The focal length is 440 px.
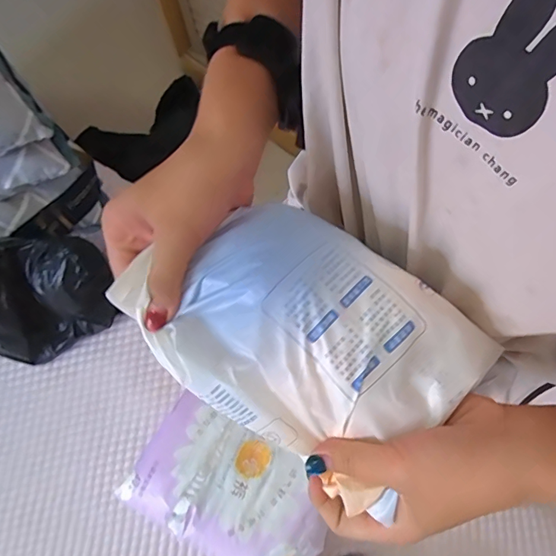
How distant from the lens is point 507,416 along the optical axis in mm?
222

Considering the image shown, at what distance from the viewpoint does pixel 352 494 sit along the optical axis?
238 mm

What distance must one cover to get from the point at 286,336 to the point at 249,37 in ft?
0.626

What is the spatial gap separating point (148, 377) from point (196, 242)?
0.663 meters

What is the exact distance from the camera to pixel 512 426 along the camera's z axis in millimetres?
216

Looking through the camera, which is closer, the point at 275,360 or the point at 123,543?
the point at 275,360

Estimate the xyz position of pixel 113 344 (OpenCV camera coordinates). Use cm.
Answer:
(-31.7, 12.9, 88.6)

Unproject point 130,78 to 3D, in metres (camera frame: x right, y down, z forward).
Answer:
(-0.566, -0.780, 1.736)

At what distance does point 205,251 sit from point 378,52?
14.1 centimetres

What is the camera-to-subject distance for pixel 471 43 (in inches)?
6.50

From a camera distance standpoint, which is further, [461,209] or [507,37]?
[461,209]

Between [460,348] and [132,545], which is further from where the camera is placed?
[132,545]

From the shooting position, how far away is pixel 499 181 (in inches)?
7.61

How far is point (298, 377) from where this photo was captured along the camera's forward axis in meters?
0.239

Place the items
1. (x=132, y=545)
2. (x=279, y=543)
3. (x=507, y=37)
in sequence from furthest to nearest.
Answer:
1. (x=132, y=545)
2. (x=279, y=543)
3. (x=507, y=37)

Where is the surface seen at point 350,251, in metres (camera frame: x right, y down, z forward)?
(0.043, -0.015, 0.252)

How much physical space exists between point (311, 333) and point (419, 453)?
0.272 ft

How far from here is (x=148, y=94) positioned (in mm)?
1817

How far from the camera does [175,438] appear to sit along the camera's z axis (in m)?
0.716

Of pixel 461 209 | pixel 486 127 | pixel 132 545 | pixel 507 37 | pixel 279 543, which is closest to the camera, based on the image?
pixel 507 37

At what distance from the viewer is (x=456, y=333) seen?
24.3 cm

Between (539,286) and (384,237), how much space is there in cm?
10.5

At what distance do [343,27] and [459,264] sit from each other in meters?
0.144
